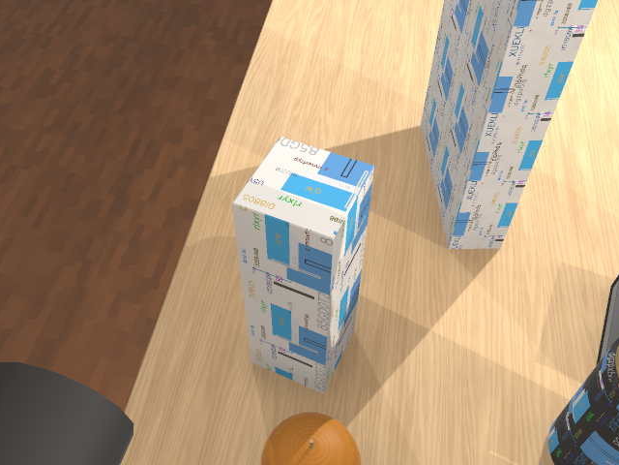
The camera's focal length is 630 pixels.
Range to pixel x=523, y=459?
(a) 0.17 m (b) 0.36 m (c) 0.25 m (d) 0.51 m
Answer: d
please estimate depth for pixel x=219, y=80
(a) 1.37 m (b) 2.20 m
Answer: b
How far from the camera would you say the box at x=302, y=258 is?
(a) 0.41 m (b) 0.68 m
Answer: a
Identify the one closer to the camera: pixel x=130, y=39 or pixel x=329, y=306.
(a) pixel x=329, y=306 (b) pixel x=130, y=39
Answer: a
